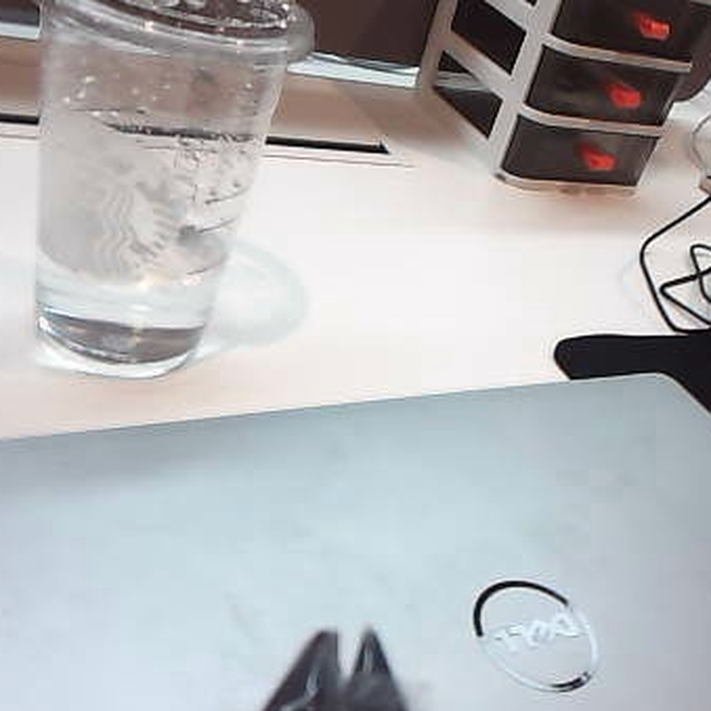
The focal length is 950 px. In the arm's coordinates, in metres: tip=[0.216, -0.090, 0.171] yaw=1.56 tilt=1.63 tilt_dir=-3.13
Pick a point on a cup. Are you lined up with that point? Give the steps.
Cup: pixel (173, 38)
Where the gripper would land, going straight down: below the image
Offset right in the image ≈ -0.077 m
Offset up in the image ≈ 0.228 m
Image right, in the arm's axes = (cos(yaw), sin(yaw)) = (cos(1.56), sin(1.56)) = (0.011, 1.000)
Image up, in the arm's axes = (-sin(yaw), cos(yaw)) = (-1.000, 0.011)
Move = offset right × image right + offset up × image up = -0.077 × (0.011, 1.000) + 0.228 × (-1.000, 0.011) = (-0.229, -0.074) m
Goal = tip + move = (0.216, -0.090) + (-0.229, -0.074) = (-0.013, -0.164) m
Distance to move = √((-0.229)² + (-0.074)²) = 0.241 m
Lined up (within 0.02 m)? 0.241 ≥ 0.02, so no
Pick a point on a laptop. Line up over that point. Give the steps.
Laptop: pixel (124, 584)
Where the gripper would land, going straight down: below the image
Offset right in the image ≈ -0.047 m
Offset up in the image ≈ 0.130 m
Image right, in the arm's axes = (cos(yaw), sin(yaw)) = (cos(1.56), sin(1.56)) = (0.011, 1.000)
Image up, in the arm's axes = (-sin(yaw), cos(yaw)) = (-1.000, 0.011)
Move = offset right × image right + offset up × image up = -0.047 × (0.011, 1.000) + 0.130 × (-1.000, 0.011) = (-0.131, -0.046) m
Goal = tip + move = (0.216, -0.090) + (-0.131, -0.046) = (0.085, -0.136) m
Distance to move = √((-0.131)² + (-0.046)²) = 0.139 m
Lined up before moving (within 0.02 m)? 0.139 ≥ 0.02, so no
